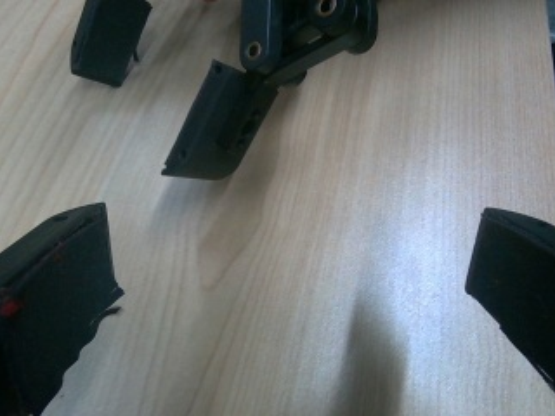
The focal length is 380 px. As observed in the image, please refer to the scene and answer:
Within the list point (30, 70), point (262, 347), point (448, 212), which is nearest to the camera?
point (262, 347)

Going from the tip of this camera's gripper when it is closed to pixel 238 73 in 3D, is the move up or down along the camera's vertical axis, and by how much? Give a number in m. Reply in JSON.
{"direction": "up", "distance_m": 0.047}

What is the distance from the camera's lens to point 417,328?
0.129 meters

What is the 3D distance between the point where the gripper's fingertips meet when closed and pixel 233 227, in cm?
3.5

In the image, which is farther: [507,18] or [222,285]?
[507,18]

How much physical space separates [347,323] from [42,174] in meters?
0.135

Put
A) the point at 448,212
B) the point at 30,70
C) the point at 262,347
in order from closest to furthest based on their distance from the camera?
the point at 262,347, the point at 448,212, the point at 30,70

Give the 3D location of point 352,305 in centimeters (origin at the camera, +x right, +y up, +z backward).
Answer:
(2.6, -3.4, -13.2)

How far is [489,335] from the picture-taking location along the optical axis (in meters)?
0.129

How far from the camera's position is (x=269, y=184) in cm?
15.2

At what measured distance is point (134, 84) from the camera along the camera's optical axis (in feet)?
0.570

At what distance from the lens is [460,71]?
0.182 m

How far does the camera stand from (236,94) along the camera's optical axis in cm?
11.2

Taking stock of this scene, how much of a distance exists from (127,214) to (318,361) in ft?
0.291

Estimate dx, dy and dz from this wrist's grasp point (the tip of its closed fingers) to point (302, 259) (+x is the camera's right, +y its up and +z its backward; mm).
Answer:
(6, -11, -25)

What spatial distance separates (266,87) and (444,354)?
0.339ft

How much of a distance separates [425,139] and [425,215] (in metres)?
0.037

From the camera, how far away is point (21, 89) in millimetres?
171

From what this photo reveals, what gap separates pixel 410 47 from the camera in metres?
0.188

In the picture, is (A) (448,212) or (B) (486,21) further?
(B) (486,21)

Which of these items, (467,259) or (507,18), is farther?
(507,18)

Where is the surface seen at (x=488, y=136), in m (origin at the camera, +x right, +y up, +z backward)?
(0.090, 0.031, -0.167)

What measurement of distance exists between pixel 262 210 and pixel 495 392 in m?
0.097

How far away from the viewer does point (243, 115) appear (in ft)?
0.381

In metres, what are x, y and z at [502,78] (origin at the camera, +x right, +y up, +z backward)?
(0.105, 0.060, -0.181)

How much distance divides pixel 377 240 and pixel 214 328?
0.221ft

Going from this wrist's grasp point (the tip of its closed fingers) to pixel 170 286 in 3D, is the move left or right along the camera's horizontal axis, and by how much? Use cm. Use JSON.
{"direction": "left", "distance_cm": 4.1}
